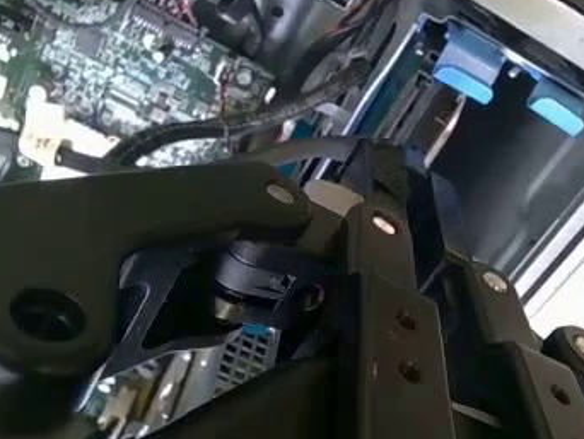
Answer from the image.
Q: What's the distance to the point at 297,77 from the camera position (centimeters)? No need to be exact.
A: around 25 centimeters
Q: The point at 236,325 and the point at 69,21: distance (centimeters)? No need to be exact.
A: around 27 centimeters
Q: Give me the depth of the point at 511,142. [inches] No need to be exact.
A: around 10 inches
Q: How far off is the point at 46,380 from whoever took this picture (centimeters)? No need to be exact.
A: around 7 centimeters
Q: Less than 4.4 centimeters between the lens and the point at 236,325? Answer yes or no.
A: no
